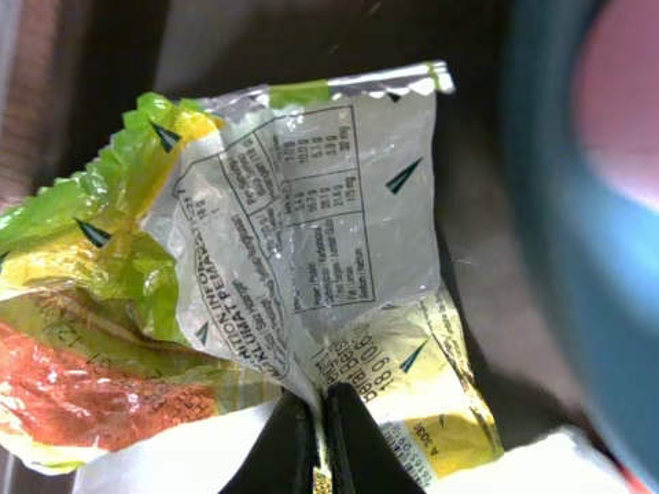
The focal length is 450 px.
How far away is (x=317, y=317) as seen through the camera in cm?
9.2

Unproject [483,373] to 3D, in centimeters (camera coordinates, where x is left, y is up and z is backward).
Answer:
(-4.3, -3.6, -12.6)

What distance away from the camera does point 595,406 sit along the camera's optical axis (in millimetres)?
128

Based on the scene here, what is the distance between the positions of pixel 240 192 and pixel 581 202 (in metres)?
0.084

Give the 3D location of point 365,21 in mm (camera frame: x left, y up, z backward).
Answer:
(-8, 48, -95)

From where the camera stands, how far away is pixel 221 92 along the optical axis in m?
0.095

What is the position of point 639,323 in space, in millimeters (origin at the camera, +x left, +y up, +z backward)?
(-81, -20, -118)

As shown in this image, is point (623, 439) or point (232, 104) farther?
point (623, 439)

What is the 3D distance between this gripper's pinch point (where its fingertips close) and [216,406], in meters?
0.021

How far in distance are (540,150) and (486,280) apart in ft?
0.114

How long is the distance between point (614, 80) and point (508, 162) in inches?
1.20

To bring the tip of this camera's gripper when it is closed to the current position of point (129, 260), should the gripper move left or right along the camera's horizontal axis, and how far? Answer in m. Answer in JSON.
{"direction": "left", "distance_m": 0.036}

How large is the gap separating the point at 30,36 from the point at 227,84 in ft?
0.129

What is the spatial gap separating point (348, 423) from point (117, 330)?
0.049 meters

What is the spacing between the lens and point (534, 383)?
0.422 ft

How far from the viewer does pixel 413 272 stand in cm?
9.8

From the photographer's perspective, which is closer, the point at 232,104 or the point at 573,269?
the point at 232,104

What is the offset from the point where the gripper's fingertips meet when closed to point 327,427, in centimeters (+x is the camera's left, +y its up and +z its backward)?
(-0.2, 0.0, 1.2)

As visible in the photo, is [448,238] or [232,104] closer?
[232,104]

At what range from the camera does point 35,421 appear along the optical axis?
3.40 inches

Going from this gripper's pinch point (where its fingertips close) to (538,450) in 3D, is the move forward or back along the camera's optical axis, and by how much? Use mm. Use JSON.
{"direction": "forward", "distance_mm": 25}

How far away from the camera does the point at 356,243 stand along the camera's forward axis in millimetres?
94

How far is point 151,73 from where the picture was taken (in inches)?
3.63

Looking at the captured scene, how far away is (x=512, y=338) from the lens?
0.124m

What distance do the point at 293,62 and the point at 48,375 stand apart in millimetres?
80
